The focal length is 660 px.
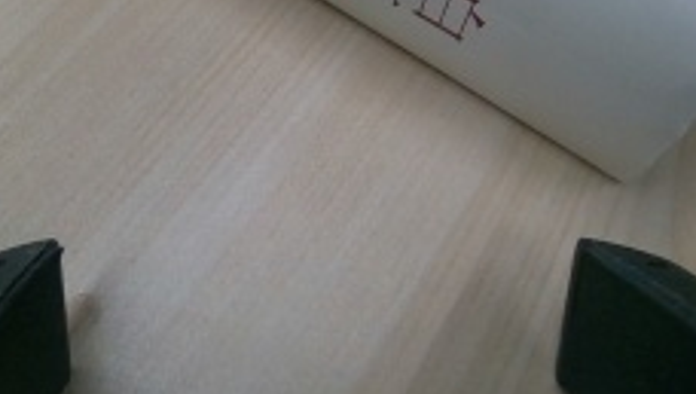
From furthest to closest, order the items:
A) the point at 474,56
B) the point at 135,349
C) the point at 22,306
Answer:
the point at 474,56 → the point at 135,349 → the point at 22,306

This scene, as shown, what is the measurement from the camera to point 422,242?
0.114 meters

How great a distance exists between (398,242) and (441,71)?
0.124ft

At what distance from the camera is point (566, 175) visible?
125 mm

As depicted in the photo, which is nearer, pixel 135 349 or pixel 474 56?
pixel 135 349

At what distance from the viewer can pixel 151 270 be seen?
0.342ft

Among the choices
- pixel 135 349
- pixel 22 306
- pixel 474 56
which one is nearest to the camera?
pixel 22 306

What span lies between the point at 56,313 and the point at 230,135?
0.050 m

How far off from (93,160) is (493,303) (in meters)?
0.072

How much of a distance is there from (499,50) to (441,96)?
1.7cm

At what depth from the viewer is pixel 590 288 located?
8.9cm

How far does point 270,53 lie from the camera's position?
0.423ft

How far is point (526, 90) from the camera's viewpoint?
11.8cm

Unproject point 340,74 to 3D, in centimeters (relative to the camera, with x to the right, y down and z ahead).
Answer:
(-0.2, -2.3, 12.9)

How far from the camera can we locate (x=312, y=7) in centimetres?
13.6

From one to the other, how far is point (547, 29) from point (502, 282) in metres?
0.040

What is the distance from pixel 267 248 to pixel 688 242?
0.072 m

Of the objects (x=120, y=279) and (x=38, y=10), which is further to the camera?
(x=38, y=10)

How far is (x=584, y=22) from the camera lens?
103mm

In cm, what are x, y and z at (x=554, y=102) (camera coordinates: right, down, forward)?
(3.3, -1.5, 11.7)

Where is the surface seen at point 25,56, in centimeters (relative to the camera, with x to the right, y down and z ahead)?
(-6.2, -2.7, 12.1)

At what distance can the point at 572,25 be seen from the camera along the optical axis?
0.343 feet

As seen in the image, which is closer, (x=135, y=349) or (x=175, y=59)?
(x=135, y=349)
